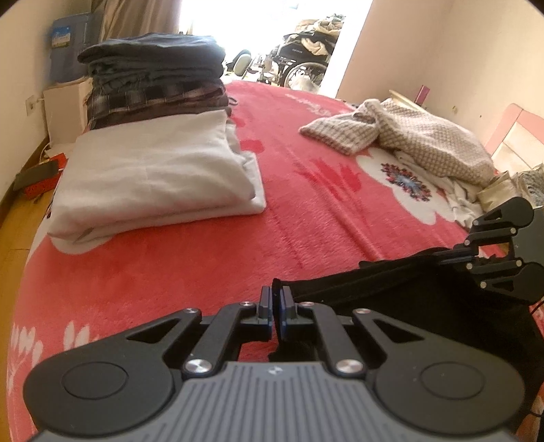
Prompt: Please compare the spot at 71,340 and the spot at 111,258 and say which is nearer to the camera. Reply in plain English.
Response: Comparing how far the spot at 71,340 and the spot at 111,258 are from the camera, the nearer is the spot at 71,340.

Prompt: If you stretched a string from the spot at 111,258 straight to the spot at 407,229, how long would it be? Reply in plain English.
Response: The spot at 111,258 and the spot at 407,229 are 36.0 centimetres apart.

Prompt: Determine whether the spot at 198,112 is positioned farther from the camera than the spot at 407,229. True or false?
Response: True

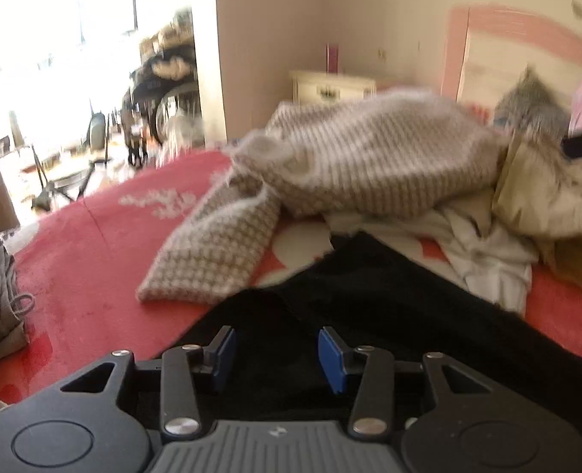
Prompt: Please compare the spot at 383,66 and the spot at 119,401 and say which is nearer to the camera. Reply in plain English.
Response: Comparing how far the spot at 383,66 and the spot at 119,401 are from the camera, the nearer is the spot at 119,401.

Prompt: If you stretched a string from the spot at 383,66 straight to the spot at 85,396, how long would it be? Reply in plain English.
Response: The spot at 383,66 and the spot at 85,396 are 189.4 centimetres apart.

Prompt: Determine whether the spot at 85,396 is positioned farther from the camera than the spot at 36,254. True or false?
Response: False

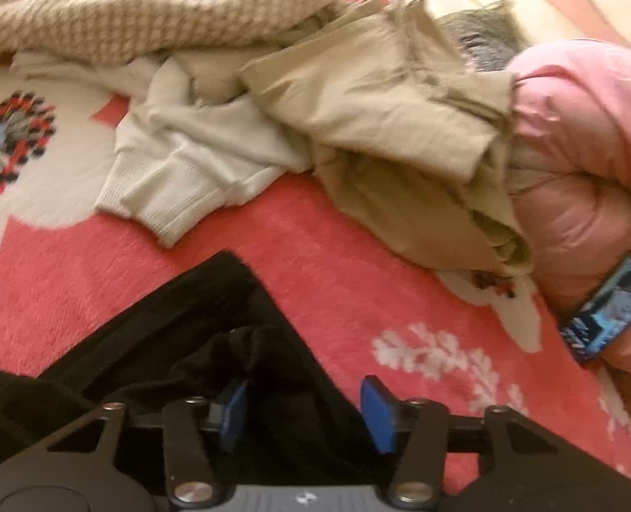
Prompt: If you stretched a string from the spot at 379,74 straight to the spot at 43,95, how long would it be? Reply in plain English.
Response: The spot at 379,74 and the spot at 43,95 are 28.8 centimetres apart.

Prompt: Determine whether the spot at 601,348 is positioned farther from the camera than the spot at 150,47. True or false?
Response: True

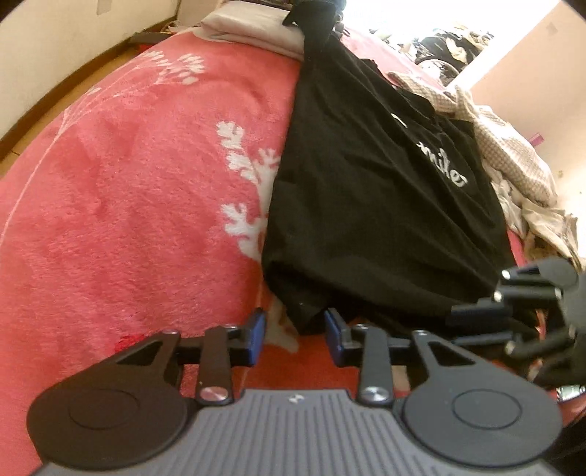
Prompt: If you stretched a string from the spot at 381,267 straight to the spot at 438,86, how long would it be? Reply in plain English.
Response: The spot at 381,267 and the spot at 438,86 are 85.3 centimetres apart.

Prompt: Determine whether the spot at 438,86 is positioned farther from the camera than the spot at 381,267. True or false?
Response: True

